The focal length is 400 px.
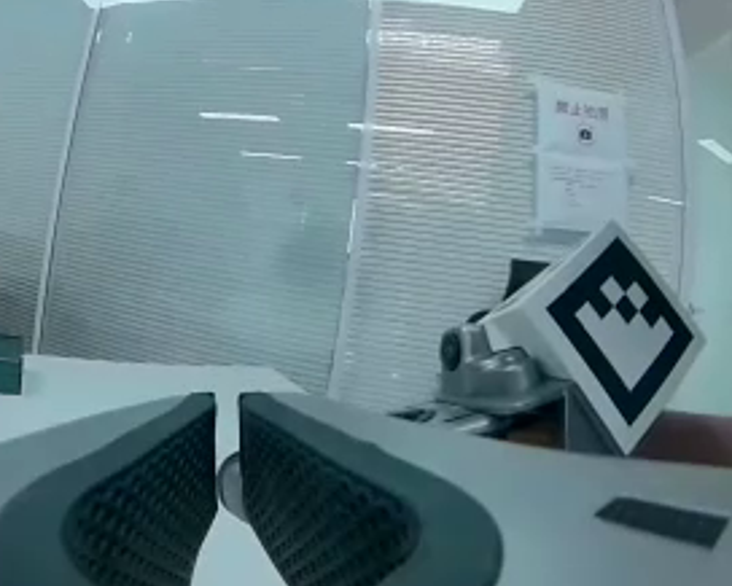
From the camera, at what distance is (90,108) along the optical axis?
1.114m

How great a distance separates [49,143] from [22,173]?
170 millimetres

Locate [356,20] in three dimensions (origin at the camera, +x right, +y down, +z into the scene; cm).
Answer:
(2.1, -87.2, 115.9)

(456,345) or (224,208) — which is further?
(224,208)

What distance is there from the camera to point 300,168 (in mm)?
1190

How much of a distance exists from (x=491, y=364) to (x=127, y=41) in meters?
1.573

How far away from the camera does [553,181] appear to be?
1239 millimetres

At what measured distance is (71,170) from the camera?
1130 mm

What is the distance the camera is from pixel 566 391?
0.158 meters

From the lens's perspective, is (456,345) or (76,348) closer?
(456,345)

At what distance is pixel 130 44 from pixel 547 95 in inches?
56.96

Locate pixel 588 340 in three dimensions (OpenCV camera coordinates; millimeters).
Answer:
(86, 20, 163)

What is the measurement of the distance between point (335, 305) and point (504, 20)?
1.070 meters

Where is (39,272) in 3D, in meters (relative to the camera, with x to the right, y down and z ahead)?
(-1.153, -0.022, 1.152)

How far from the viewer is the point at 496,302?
1261 millimetres

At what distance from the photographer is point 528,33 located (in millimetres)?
1198

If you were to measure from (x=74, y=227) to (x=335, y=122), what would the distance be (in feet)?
3.213

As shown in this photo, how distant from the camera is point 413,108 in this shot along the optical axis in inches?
47.10

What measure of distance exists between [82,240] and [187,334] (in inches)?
20.10

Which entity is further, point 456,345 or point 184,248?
point 184,248

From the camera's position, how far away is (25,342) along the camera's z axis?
3.836ft
